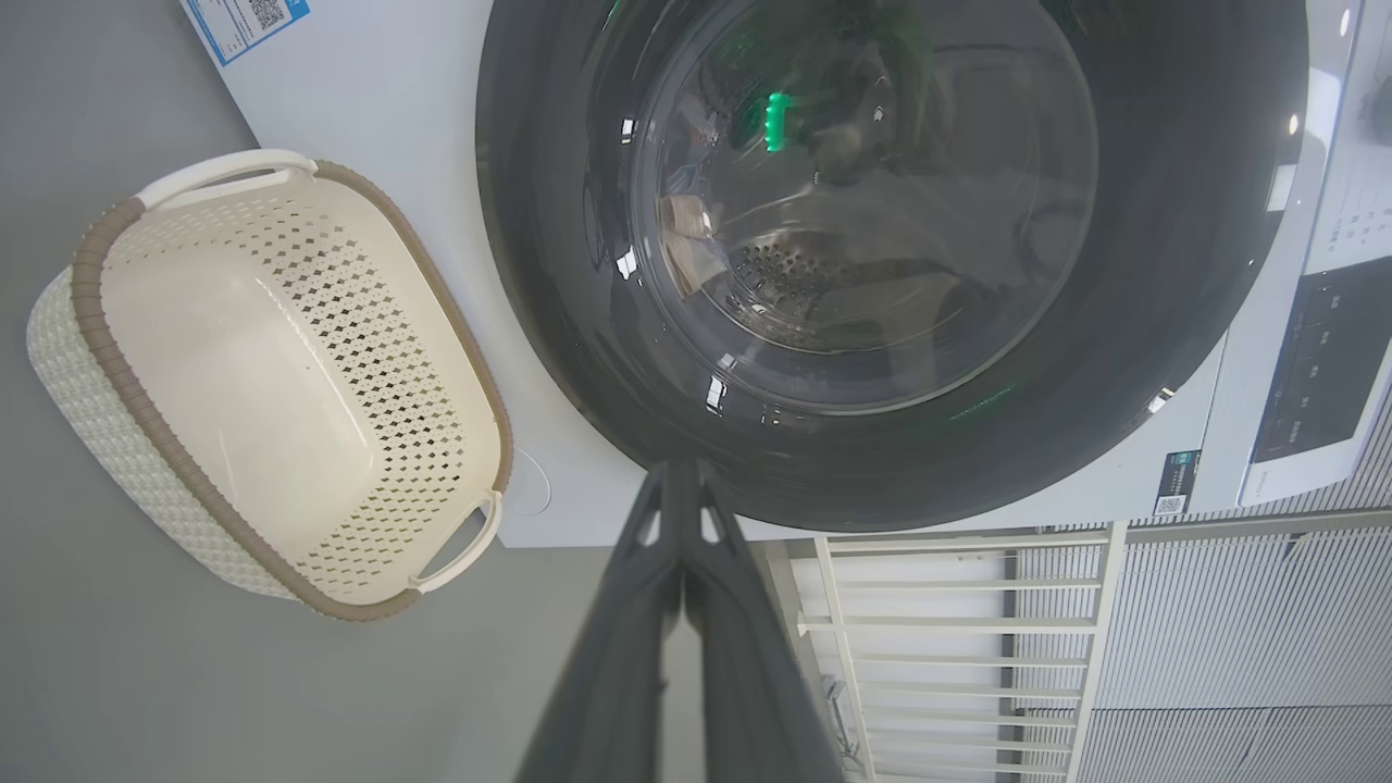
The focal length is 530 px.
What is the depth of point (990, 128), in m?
0.321
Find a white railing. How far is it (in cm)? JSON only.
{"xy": [957, 630], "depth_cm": 157.1}
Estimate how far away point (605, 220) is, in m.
0.364
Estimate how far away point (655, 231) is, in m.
0.408
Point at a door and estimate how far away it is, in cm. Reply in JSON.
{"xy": [543, 273], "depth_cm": 37.4}
